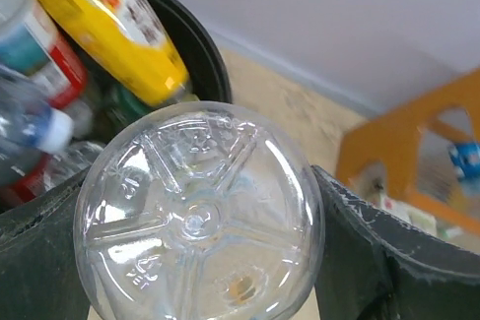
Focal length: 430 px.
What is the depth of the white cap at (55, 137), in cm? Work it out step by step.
True size ≈ 3.1 cm
Opposite edges: (49, 153), (65, 114)
Apparent size = √((65 − 49)² + (153 − 114)²) = 42 px
Distance from the camera = focal length × true size ÷ apparent size = 430 × 3.1 ÷ 42 = 31.7 cm
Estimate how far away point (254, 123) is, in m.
0.128
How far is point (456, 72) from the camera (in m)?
0.640
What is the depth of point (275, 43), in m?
0.710
